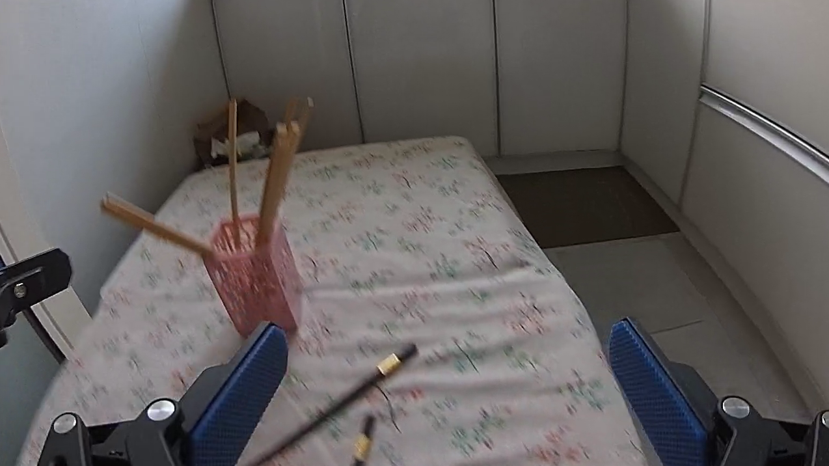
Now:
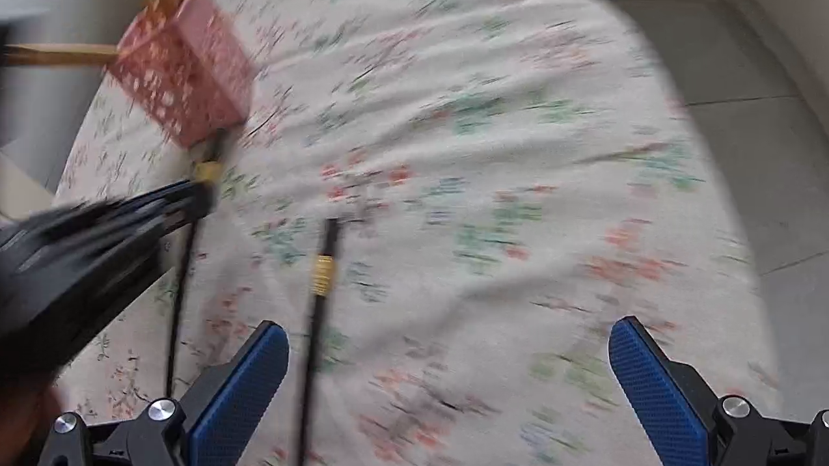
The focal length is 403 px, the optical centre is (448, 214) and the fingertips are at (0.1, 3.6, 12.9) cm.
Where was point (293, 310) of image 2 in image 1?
out of view
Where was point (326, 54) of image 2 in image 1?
[362, 297]
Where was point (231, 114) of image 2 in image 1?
[289, 323]
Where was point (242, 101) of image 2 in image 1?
[295, 313]
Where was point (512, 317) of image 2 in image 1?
out of view
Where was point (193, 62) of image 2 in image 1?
[273, 283]
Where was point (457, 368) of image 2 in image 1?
out of view
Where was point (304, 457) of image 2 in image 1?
out of view
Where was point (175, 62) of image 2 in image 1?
[259, 277]
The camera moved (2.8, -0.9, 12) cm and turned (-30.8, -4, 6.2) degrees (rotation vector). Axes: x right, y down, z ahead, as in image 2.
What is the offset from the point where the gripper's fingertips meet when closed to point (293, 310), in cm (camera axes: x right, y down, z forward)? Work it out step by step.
Match in image 1: out of view, so can't triangulate
Depth ≈ 17.8 cm
Right of the camera ≈ -7.4 cm
Down from the camera ≈ 4.6 cm
Offset = (right, down, depth) - fingertips = (-7.4, 4.6, 17.8) - (0.1, 3.6, 12.9) = (-7.5, 1.0, 4.9) cm
Between the fingers? no
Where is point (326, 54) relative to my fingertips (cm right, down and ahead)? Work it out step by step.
Match in image 1: (362, 297)
Lens distortion: too large to triangulate
Depth ≈ 26.8 cm
Right of the camera ≈ -8.9 cm
Down from the camera ≈ -11.7 cm
Offset = (right, down, depth) - fingertips = (-8.9, -11.7, 26.8) - (0.1, 3.6, 12.9) = (-9.0, -15.3, 13.9) cm
Between the fingers? no
